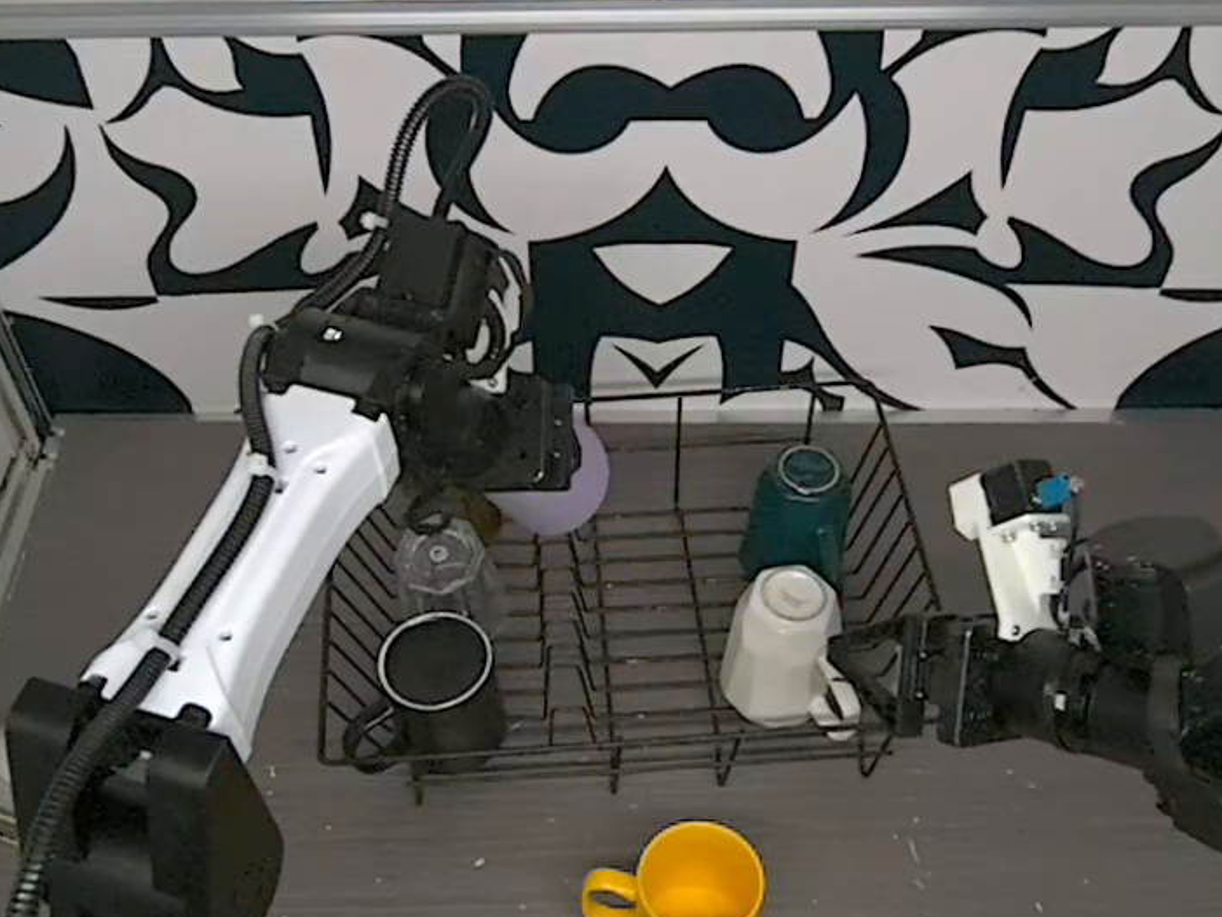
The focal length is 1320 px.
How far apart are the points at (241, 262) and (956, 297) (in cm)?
63.2
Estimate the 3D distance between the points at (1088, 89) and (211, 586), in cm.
80.8
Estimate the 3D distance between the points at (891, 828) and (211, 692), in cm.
59.1
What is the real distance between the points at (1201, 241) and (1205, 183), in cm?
6.0
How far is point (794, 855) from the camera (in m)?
0.96
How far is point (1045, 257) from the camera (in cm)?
114.3
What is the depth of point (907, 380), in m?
1.25
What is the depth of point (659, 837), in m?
0.86
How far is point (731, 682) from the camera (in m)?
1.00
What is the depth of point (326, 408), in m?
0.62
